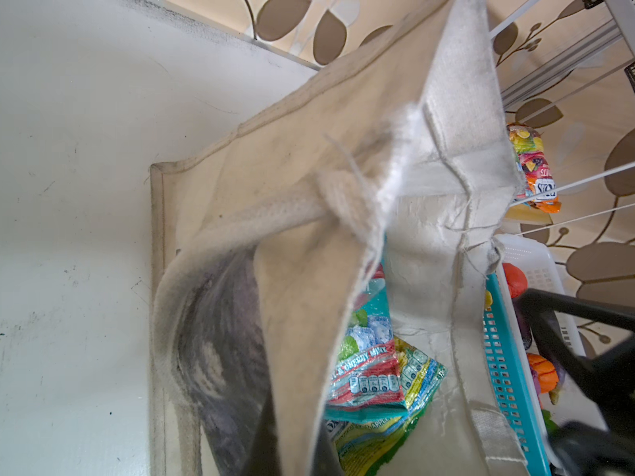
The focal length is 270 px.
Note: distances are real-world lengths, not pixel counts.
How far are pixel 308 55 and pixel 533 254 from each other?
644mm

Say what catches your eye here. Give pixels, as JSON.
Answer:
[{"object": "thick webbing handle", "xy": [283, 210]}]

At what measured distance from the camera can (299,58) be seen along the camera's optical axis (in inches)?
20.83

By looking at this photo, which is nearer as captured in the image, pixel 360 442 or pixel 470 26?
pixel 470 26

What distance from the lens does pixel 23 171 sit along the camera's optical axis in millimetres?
234

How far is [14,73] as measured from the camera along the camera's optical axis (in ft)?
0.82

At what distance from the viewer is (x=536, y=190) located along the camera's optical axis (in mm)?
474

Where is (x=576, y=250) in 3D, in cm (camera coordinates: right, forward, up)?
(60.1, 67.9, -2.7)

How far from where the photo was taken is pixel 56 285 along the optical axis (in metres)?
0.23

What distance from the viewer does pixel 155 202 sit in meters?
0.30

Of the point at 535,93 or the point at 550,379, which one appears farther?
the point at 535,93

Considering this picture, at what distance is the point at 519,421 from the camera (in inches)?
16.82

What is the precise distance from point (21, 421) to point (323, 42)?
2.121 feet

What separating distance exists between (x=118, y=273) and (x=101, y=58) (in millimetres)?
255

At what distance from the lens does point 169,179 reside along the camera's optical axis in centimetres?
30.9

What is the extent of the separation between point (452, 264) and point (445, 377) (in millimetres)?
111

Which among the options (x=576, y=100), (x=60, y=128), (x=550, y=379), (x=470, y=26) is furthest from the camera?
(x=576, y=100)

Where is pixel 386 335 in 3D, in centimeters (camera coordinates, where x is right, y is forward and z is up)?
(6.0, 24.2, -8.1)
